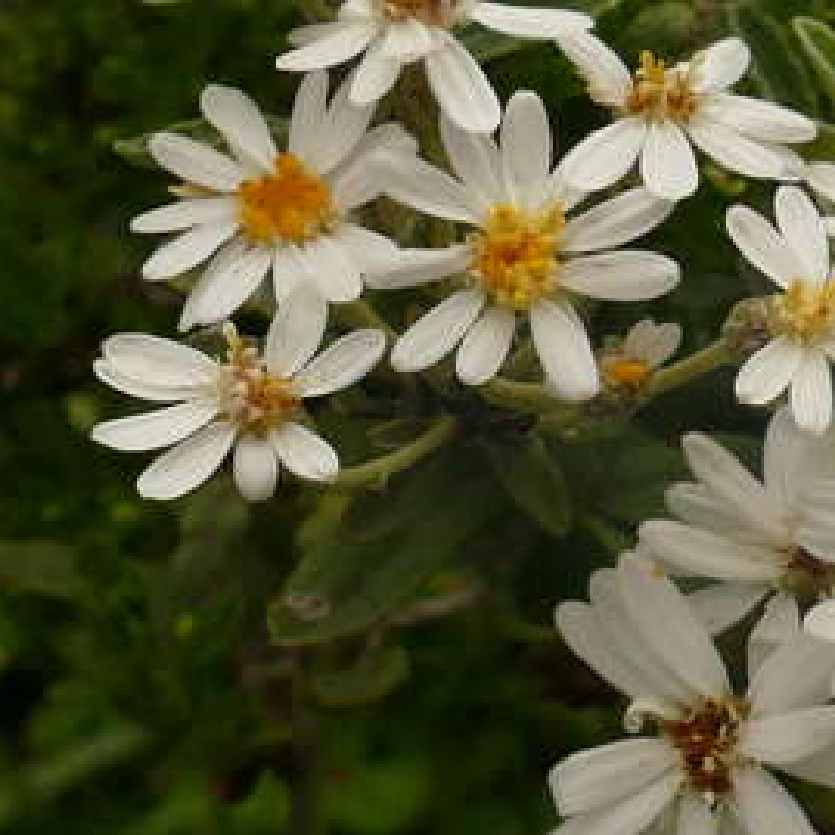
### If I'm looking through this camera, how far away is the brown flower center at (709,743)? Answer in millimeters.
243 mm

### For the log: distance between the brown flower center at (709,743) and the green leaf at (383,550)? Answer in millimeters.
35 mm

### Looking at the picture, what's the actual width of the green leaf at (383,550)? Answer in millimeters.
9 mm

